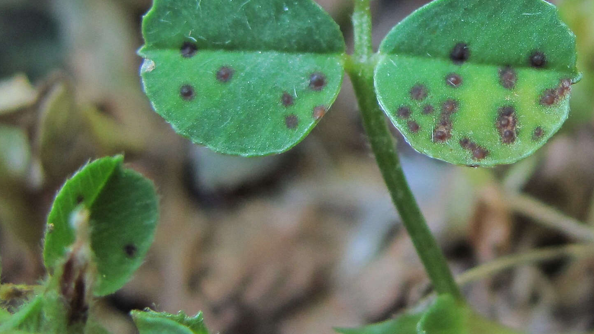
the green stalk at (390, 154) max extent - 0.6 inches
